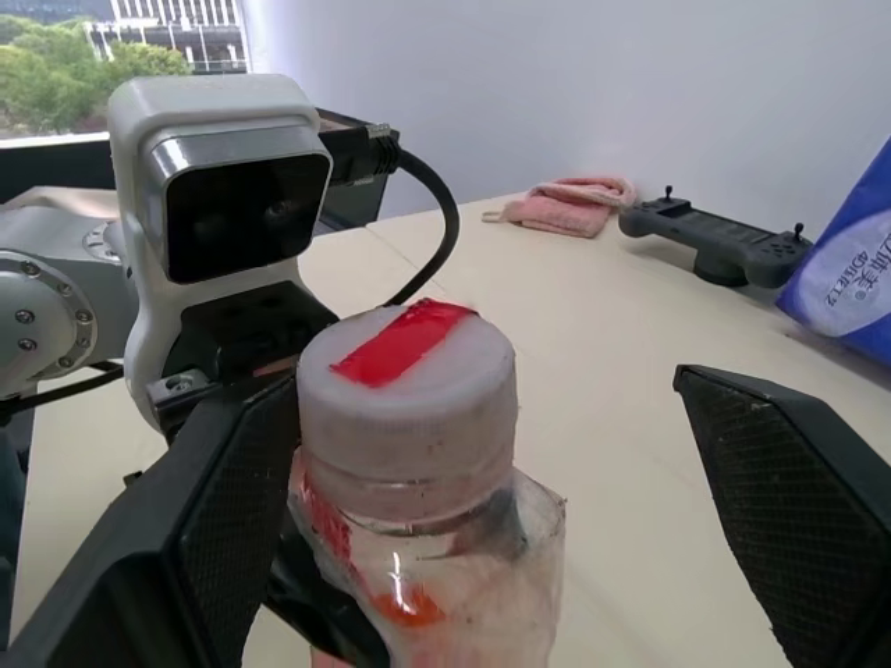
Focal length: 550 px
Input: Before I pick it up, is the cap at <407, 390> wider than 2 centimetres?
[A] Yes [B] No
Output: A
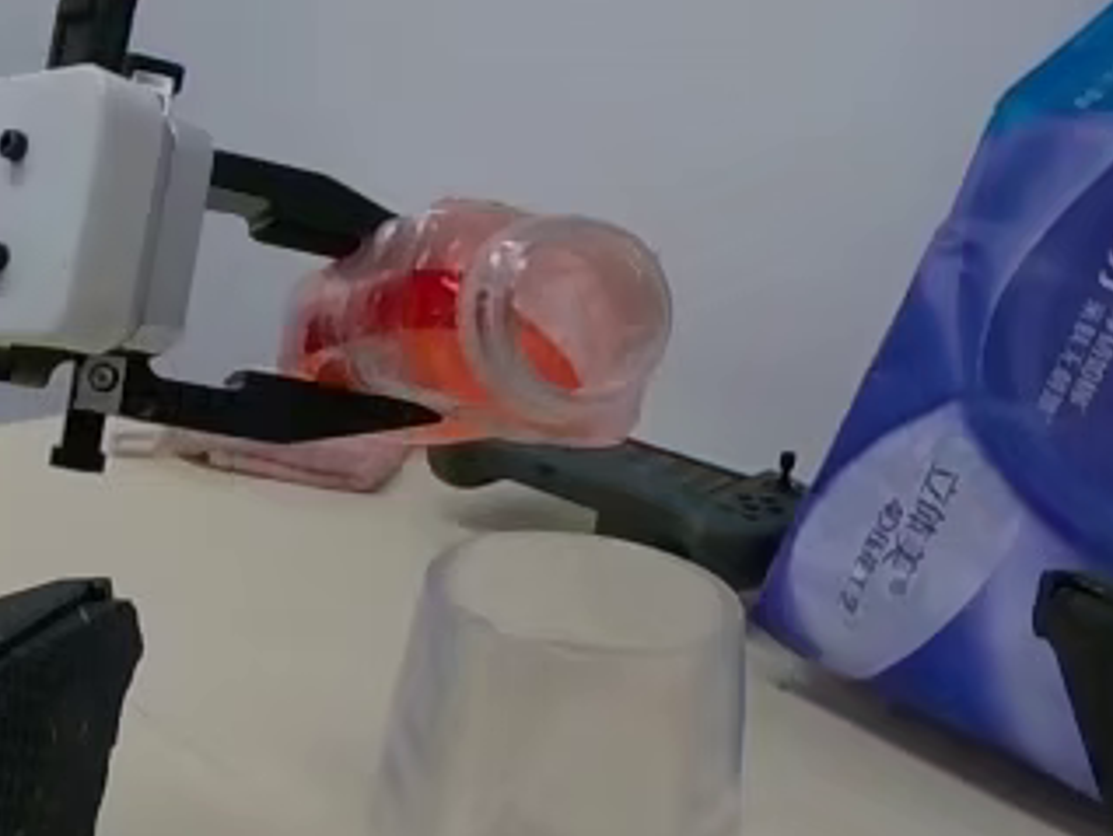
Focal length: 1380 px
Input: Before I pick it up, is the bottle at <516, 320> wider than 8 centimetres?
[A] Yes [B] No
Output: B
